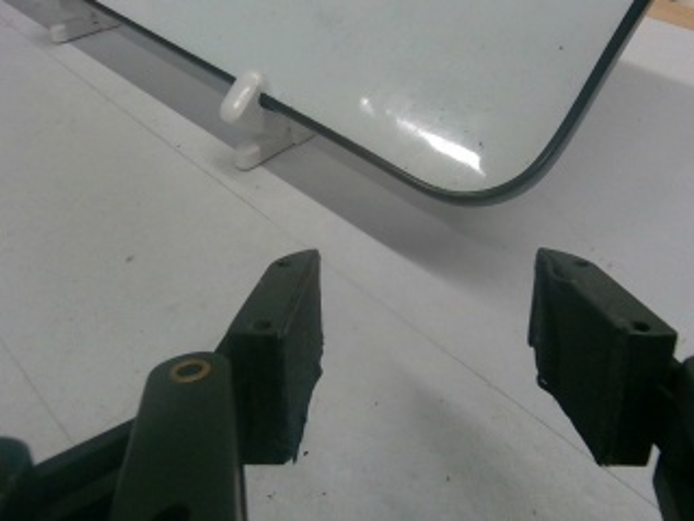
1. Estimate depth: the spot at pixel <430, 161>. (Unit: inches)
Depth: 6.1in.
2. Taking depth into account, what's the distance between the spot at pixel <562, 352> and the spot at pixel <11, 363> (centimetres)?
Close to 16.0cm.
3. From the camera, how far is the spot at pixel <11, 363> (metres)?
I'd say 0.154m.
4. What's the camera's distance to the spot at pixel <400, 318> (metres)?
I'd say 0.158m.
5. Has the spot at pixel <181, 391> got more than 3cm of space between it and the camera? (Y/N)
Y
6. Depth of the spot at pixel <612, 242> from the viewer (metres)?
Depth: 0.177m.
